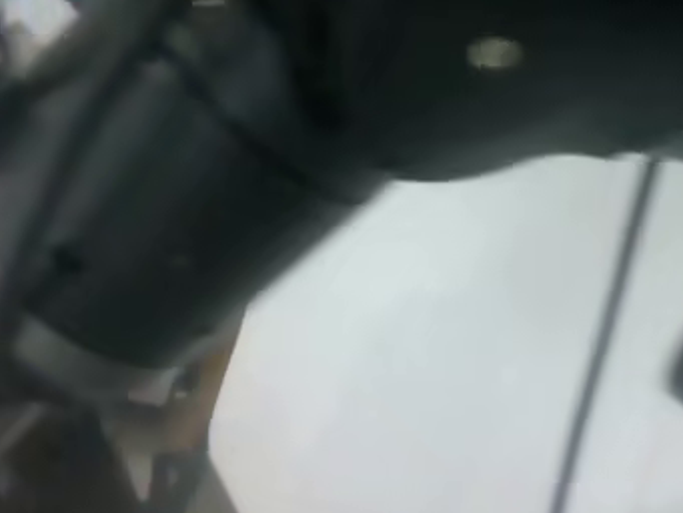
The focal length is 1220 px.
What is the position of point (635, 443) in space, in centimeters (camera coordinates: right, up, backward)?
(11.7, -7.5, -48.2)

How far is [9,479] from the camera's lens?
271.5 centimetres

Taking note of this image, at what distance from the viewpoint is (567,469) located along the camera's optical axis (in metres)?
0.52

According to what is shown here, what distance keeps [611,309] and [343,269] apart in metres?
0.27

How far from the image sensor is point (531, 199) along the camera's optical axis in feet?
1.90

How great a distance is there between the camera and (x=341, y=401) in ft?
2.36

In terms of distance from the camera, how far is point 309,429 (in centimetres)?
75.3

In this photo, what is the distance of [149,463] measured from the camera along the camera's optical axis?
3.13 m

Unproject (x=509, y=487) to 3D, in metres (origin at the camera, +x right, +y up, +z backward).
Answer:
(0.076, -0.105, -0.552)

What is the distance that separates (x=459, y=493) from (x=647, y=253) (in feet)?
0.53

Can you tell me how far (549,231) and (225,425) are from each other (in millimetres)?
388

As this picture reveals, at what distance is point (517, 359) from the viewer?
564 millimetres

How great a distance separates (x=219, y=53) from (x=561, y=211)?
1.063ft

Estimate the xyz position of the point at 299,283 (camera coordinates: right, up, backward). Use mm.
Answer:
(-28, -18, -813)

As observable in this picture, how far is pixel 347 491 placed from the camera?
0.69m

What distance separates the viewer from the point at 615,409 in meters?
0.50

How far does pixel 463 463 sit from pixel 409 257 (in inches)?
5.32
